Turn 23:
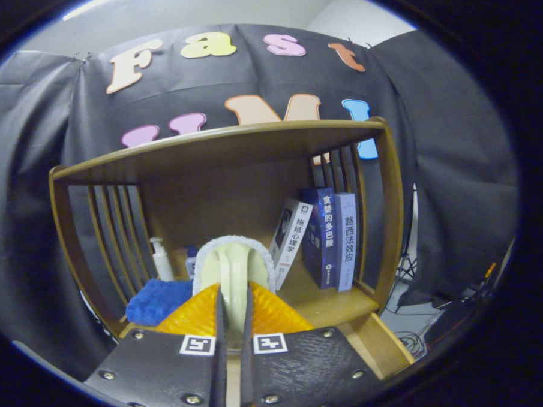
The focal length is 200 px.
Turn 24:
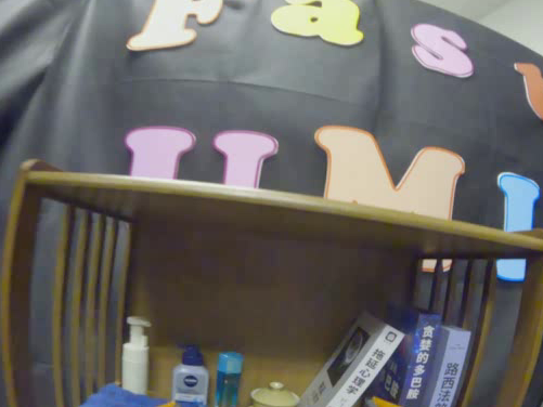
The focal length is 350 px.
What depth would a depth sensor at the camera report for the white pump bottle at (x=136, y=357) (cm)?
The camera is 48.9 centimeters from the white pump bottle at (x=136, y=357).
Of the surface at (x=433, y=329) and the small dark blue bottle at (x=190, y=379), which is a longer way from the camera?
My answer is the small dark blue bottle at (x=190, y=379).
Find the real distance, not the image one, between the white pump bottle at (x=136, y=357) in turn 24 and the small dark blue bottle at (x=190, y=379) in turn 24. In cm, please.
That's roughly 10.0 centimeters.
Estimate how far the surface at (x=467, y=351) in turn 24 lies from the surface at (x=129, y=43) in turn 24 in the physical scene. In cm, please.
Roughly 97.8 centimeters.
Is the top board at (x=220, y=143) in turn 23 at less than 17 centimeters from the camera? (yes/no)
no
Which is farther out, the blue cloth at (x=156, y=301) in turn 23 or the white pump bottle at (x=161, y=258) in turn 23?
My answer is the white pump bottle.
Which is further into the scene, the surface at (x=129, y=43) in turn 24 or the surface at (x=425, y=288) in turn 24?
My answer is the surface at (x=129, y=43) in turn 24.
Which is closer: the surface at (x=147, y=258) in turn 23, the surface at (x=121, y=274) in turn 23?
The closer one is the surface at (x=121, y=274) in turn 23.
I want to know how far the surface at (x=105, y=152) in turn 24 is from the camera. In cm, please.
The camera is 68.5 centimeters from the surface at (x=105, y=152) in turn 24.
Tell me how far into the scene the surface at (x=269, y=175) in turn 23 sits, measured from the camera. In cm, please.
The surface at (x=269, y=175) in turn 23 sits about 59.2 centimeters away.
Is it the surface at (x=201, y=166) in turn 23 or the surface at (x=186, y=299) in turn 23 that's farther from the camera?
The surface at (x=201, y=166) in turn 23, it's more distant.
